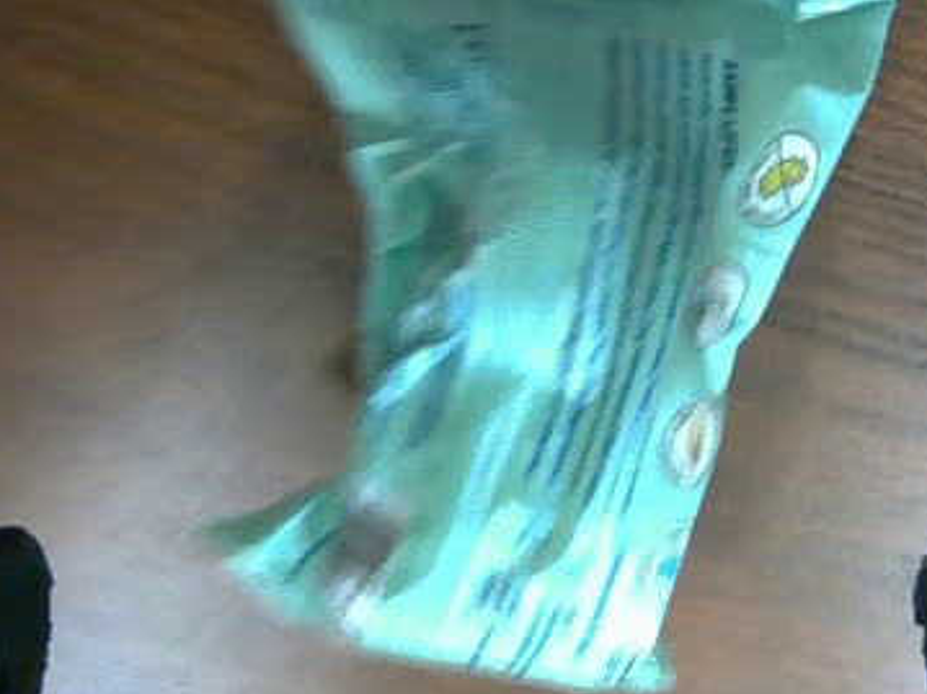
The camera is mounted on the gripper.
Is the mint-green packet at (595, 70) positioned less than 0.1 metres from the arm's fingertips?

Yes

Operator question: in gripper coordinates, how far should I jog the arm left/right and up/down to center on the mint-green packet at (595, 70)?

Right by 0.010 metres, then up by 0.052 metres

